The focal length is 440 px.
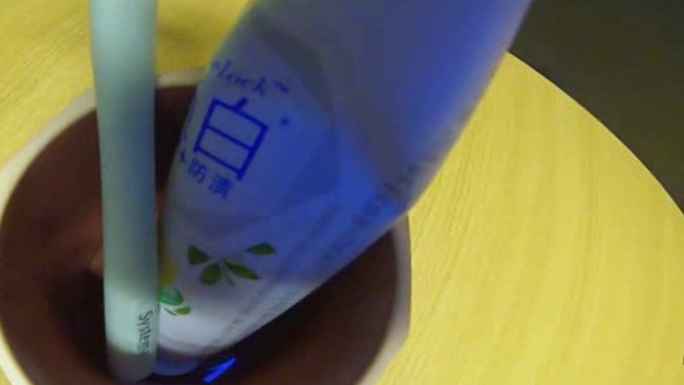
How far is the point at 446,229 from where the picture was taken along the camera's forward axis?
0.25m

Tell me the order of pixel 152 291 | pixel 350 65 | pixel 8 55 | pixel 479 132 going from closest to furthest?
pixel 350 65
pixel 152 291
pixel 8 55
pixel 479 132

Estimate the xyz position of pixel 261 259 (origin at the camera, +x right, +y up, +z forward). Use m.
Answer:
(-0.013, -0.012, 0.068)

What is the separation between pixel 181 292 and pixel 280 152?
1.58 inches

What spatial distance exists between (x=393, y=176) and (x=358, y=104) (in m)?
0.01

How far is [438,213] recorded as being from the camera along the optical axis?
0.26 meters

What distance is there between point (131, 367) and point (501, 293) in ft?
0.75

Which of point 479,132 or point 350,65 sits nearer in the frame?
point 350,65

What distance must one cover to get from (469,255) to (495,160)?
8.2 centimetres

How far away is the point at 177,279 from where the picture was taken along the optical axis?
0.244ft

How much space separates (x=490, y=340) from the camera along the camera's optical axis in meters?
0.24

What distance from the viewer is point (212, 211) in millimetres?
63

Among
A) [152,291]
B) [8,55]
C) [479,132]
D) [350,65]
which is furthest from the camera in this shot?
[479,132]

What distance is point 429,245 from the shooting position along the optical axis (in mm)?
244

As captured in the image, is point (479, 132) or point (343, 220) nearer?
point (343, 220)

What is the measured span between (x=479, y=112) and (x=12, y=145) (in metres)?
0.31

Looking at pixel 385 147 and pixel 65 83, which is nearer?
pixel 385 147

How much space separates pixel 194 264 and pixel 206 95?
3.4cm

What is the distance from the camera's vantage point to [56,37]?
0.704ft

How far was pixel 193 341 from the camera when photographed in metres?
0.09

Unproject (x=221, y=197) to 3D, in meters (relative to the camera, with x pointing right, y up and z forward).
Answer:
(-0.018, -0.001, 0.062)

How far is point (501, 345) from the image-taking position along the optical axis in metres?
0.24

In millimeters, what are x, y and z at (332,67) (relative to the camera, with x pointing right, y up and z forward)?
(0, 17, 50)
